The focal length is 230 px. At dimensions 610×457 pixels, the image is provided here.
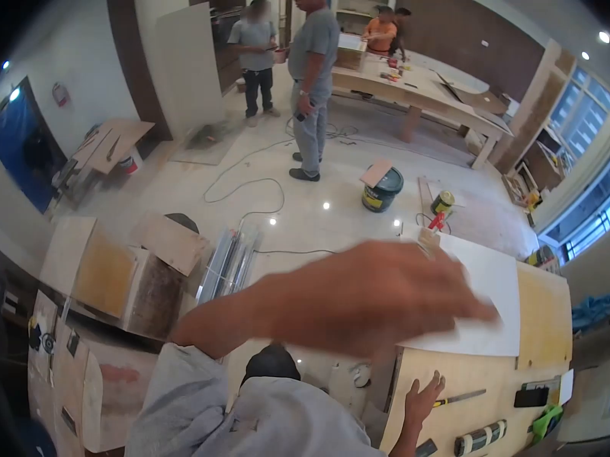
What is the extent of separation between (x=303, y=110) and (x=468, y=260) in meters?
1.26

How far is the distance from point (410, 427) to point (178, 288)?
62.37 inches

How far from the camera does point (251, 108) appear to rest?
2.36m

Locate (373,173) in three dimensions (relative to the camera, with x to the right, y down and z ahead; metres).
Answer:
(0.505, -0.414, 1.655)

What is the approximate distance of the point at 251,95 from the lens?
2.17 metres

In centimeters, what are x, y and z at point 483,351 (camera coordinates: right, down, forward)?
(64.2, 43.9, 57.0)

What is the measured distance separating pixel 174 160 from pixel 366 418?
276.4 centimetres

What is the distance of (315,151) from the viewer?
1.78 meters

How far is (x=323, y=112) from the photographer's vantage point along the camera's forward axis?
158.3 centimetres

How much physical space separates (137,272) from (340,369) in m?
1.34

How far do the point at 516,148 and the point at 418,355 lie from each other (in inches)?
110.27

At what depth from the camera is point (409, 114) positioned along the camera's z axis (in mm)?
2088

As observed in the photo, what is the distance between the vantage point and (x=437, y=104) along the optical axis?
178.7 centimetres

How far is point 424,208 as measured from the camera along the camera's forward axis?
1897mm

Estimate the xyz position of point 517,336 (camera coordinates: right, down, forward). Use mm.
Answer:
(850, 423, 563)

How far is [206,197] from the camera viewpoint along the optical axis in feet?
5.92

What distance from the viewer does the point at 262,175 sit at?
2.02m
